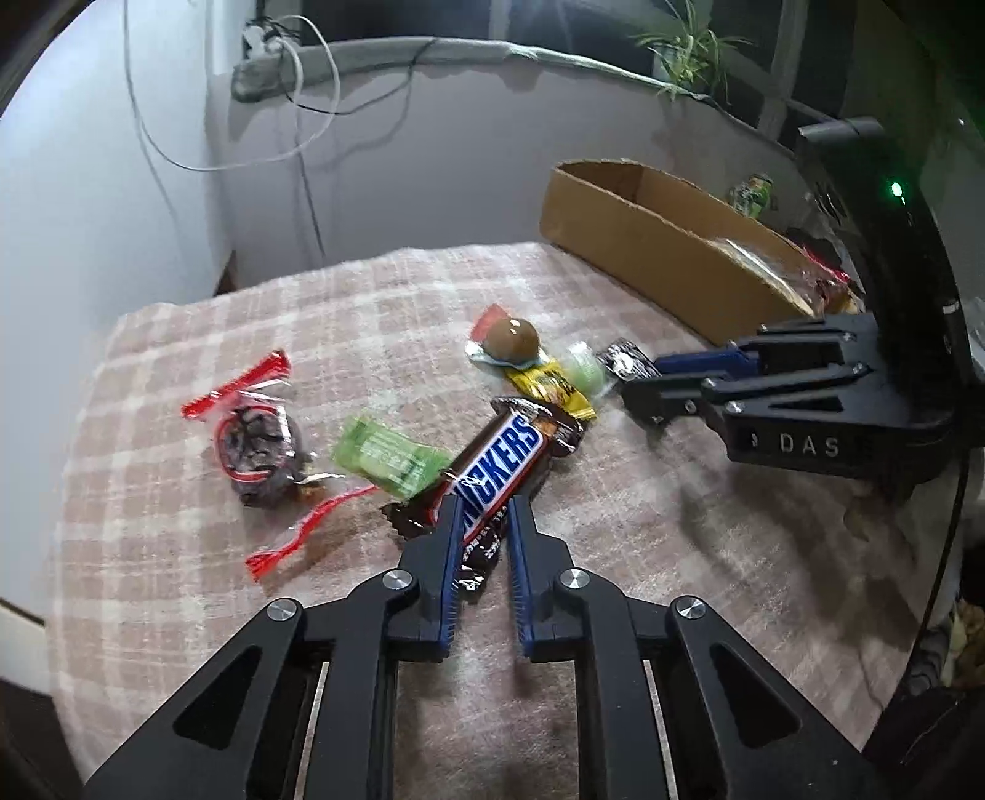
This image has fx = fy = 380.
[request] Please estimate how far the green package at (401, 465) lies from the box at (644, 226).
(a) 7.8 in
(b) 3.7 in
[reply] a
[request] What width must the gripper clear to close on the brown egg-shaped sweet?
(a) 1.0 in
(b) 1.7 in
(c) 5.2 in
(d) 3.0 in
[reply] a
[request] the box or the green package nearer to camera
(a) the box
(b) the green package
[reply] b
